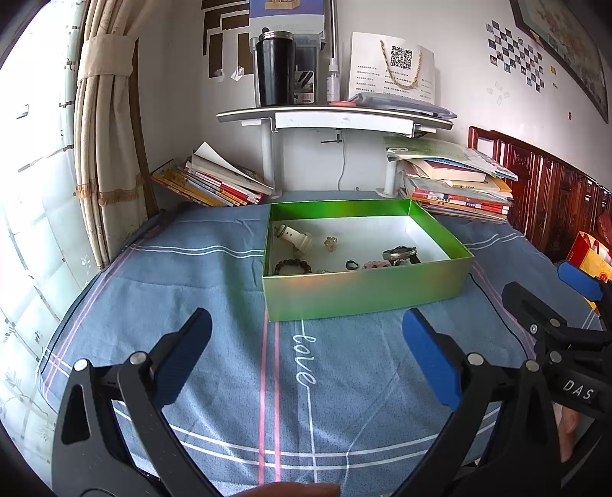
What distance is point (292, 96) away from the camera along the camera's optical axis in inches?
15.12

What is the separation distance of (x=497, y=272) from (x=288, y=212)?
411 millimetres

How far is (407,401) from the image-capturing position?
0.578 ft

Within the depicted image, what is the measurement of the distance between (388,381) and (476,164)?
0.449m

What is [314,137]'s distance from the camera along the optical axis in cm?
63.1

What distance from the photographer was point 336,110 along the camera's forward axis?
35.1 cm

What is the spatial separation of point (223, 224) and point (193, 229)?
7.2 cm

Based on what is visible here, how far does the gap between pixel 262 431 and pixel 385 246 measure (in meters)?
0.351

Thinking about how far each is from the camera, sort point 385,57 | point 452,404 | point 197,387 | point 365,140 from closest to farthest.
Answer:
point 452,404, point 197,387, point 385,57, point 365,140

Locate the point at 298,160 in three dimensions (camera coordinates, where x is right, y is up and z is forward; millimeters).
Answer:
(-20, 244, 666)

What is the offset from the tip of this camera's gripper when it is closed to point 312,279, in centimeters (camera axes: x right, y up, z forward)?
(0.8, -0.3, 11.0)

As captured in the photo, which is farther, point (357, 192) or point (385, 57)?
point (357, 192)

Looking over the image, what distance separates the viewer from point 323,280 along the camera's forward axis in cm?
24.3

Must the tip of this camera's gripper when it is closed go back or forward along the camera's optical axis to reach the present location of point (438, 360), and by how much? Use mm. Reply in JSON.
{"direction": "back", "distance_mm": 60}

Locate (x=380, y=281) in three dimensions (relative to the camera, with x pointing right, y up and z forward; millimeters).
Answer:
(84, -43, 252)

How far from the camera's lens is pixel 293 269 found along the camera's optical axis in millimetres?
360

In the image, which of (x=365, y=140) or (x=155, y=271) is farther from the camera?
(x=365, y=140)

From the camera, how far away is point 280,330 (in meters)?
0.266

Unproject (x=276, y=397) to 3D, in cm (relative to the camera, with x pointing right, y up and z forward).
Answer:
(-2.8, -14.9, 19.0)

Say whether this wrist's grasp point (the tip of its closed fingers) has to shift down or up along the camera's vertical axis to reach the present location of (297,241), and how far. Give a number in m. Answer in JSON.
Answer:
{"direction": "up", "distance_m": 0.038}

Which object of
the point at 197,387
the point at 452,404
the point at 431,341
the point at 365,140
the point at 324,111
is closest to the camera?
the point at 452,404

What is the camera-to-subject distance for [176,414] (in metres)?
0.159

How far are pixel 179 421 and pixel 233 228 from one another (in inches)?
15.34

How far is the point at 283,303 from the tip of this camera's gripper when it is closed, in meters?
0.133

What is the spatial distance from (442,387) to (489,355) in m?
0.239

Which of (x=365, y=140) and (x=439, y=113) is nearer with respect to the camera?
(x=439, y=113)

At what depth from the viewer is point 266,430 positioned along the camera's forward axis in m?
0.159
